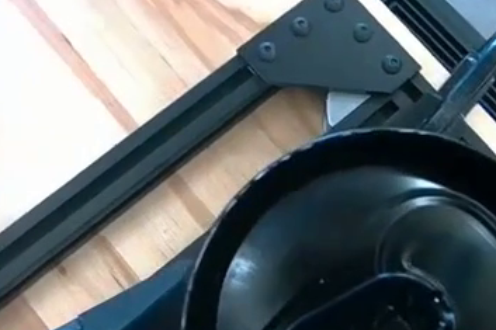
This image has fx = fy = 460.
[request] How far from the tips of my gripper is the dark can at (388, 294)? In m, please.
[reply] 0.036 m
